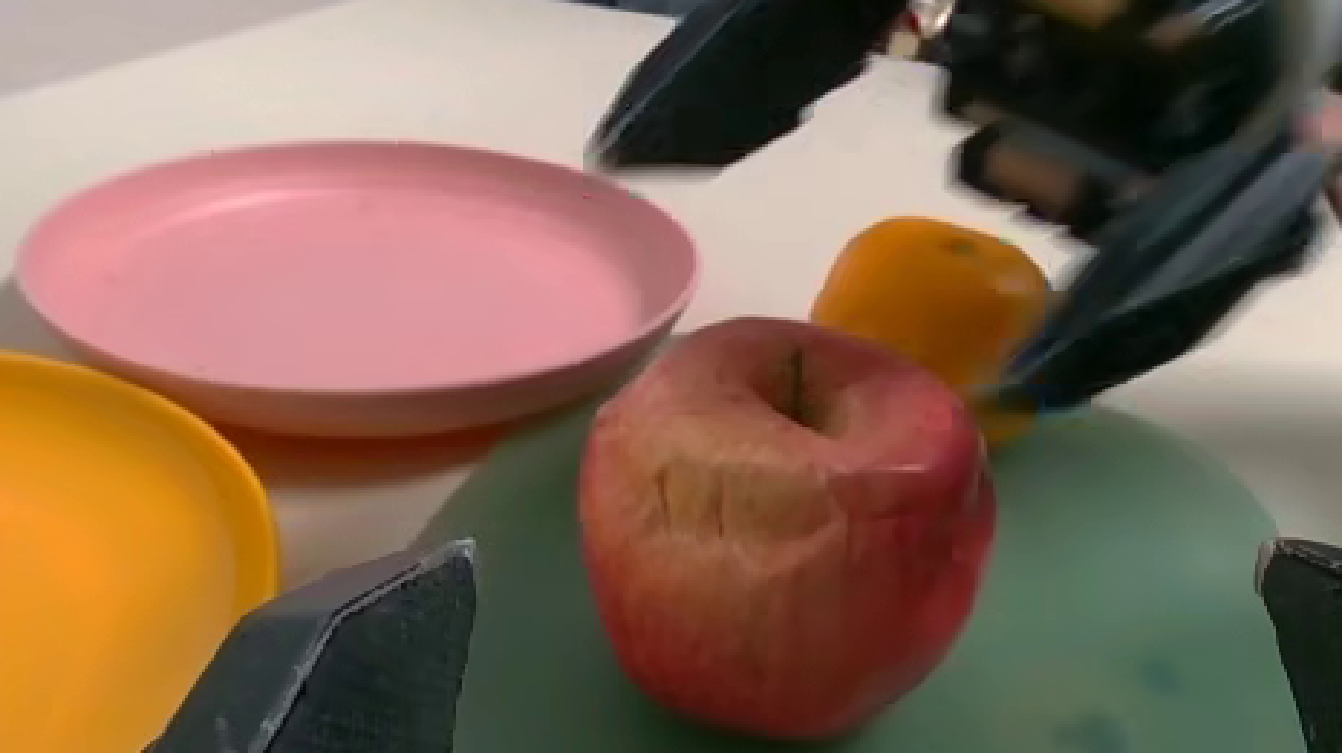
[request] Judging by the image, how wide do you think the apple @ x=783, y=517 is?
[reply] about 7.3 centimetres
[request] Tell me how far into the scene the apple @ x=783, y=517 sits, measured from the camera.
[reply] about 18.2 centimetres
